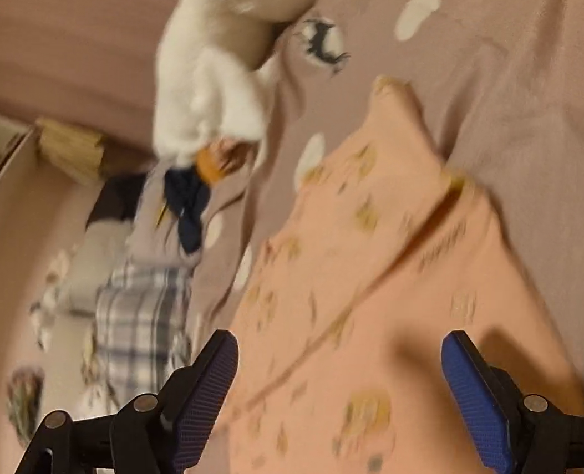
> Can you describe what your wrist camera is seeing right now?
A peach-coloured cloth with a small printed pattern lies folded over on a larger mauve-brown fabric, with my two gripper fingers at the bottom of the view. A fluffy white item sits near the top, and a plaid cushion-like item and other soft things are blurred on the left. The picture is tilted and somewhat out of focus.
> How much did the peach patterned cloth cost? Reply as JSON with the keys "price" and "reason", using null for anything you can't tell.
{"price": null, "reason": "The photo shows no price, so I can't tell what the cloth cost."}
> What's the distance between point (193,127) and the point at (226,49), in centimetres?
approx. 18.8 cm
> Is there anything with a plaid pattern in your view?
Yes, on the left.
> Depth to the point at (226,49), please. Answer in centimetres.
approx. 44.3 cm
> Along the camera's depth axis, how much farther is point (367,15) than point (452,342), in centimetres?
approx. 23.3 cm
